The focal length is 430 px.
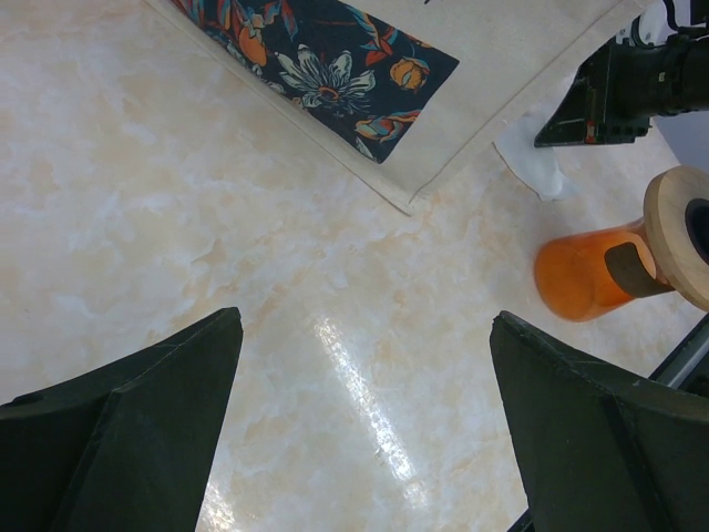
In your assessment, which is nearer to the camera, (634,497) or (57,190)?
(634,497)

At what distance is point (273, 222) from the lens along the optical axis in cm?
34.6

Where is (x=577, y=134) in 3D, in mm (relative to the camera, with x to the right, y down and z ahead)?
(224, -136, 442)

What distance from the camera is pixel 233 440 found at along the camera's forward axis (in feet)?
0.951

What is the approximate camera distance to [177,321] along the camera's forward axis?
0.298 meters

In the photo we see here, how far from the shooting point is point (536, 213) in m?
0.467

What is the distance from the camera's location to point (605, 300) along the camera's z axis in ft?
1.276

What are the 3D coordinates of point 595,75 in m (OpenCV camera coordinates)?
(0.217, -0.176, 0.395)

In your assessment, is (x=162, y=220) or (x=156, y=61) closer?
(x=162, y=220)

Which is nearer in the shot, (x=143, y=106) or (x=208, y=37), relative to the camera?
(x=143, y=106)

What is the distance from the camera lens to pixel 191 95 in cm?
35.0

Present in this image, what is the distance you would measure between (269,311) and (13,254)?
0.166 meters

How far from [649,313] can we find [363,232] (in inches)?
14.20

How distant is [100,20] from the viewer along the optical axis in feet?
1.107

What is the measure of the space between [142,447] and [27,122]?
0.313 meters

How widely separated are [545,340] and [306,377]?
0.236 metres

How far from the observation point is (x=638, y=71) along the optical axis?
370 millimetres

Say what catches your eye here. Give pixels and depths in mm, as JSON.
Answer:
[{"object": "filter", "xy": [532, 161], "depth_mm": 485}]
